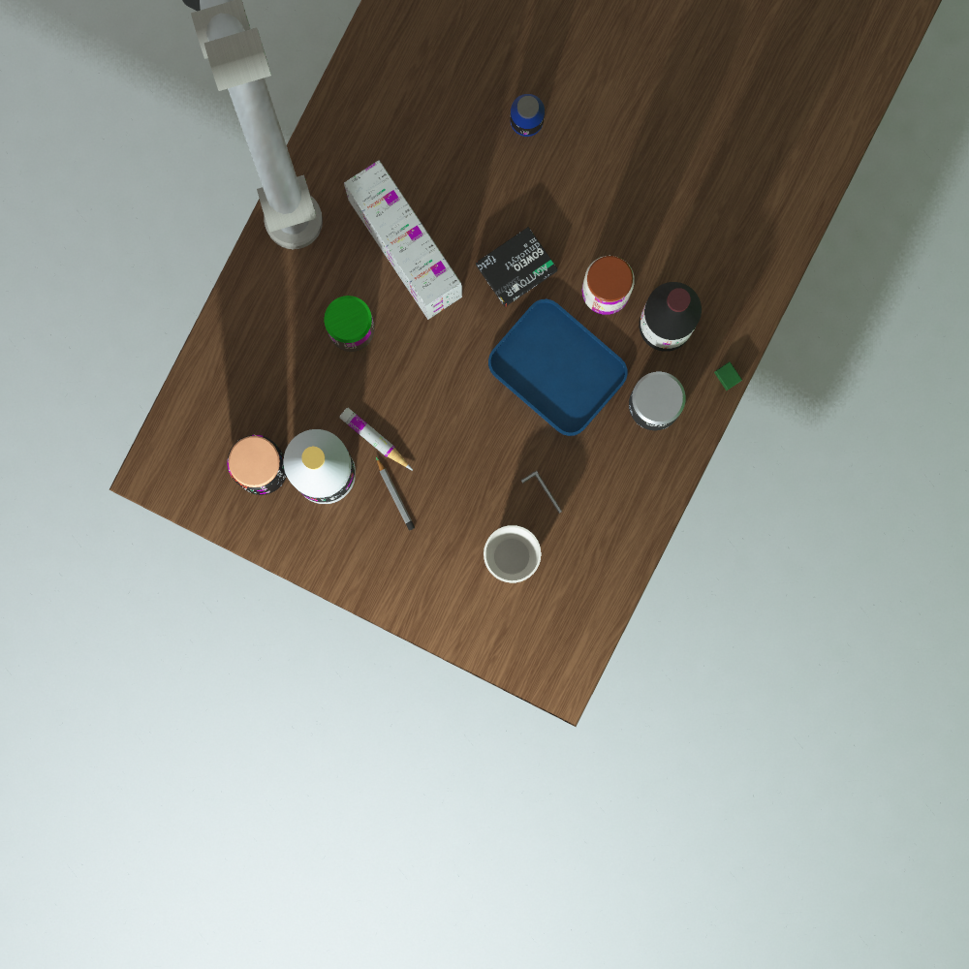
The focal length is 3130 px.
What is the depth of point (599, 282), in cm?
431.3
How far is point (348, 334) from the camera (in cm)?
432.7
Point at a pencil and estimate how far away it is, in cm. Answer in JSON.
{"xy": [395, 496], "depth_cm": 442.6}
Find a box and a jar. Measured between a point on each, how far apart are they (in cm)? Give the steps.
Box: at (403, 239), depth ~ 429.9 cm
Jar: at (608, 285), depth ~ 431.2 cm
Offset in the image plane ~ 28.8 cm
Depth offset = 431.2 - 429.9 = 1.3 cm
Total distance = sqrt(offset in the image plane**2 + depth offset**2) = sqrt(28.8**2 + 1.3**2) = 28.8 cm
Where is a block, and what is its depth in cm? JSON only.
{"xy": [728, 376], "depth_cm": 442.4}
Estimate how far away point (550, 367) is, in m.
4.444
